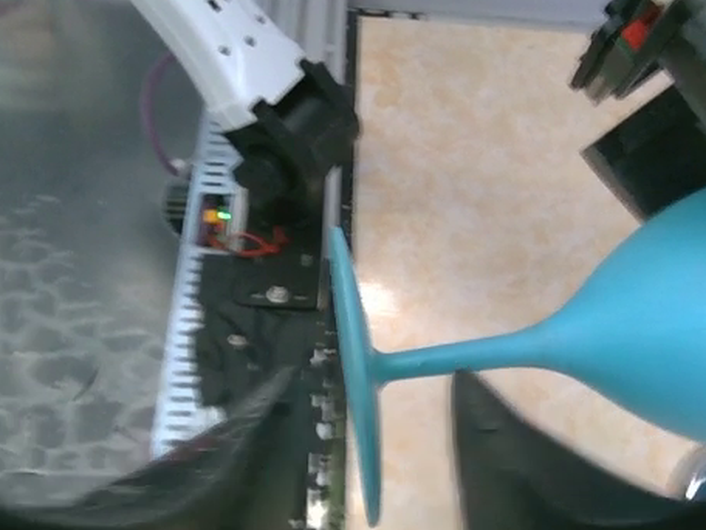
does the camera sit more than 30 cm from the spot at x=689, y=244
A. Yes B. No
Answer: B. No
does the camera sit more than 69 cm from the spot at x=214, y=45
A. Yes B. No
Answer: B. No
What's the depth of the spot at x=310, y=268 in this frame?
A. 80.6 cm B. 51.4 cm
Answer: B. 51.4 cm
